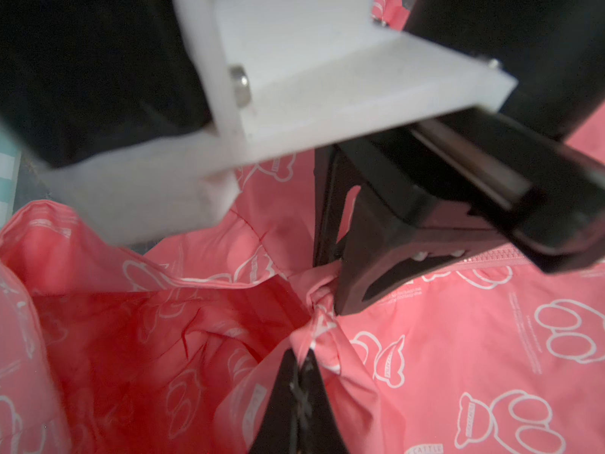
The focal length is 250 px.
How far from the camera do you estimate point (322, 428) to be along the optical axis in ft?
0.20

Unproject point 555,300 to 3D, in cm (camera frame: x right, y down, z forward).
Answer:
(17.9, 4.8, 18.6)

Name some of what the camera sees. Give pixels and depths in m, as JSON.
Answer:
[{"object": "jacket", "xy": [481, 333], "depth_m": 0.189}]

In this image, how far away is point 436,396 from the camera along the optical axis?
184 millimetres

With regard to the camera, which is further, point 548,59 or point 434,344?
point 434,344

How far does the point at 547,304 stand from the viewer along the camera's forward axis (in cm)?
18.6

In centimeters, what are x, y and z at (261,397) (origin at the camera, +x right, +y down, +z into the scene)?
(-1.8, 6.8, 10.9)

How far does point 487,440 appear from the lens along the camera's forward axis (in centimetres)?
17.5

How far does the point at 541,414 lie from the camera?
0.574 ft

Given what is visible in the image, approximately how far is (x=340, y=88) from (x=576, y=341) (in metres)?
0.24

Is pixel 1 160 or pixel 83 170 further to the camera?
pixel 1 160

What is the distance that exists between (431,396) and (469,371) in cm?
3.1

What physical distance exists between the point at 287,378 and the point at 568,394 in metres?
0.21

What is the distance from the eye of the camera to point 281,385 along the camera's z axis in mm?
76

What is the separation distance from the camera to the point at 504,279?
19.4 centimetres

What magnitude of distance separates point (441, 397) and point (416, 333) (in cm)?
4.1

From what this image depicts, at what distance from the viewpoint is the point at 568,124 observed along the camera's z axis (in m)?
0.05

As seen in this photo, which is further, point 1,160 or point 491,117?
point 1,160
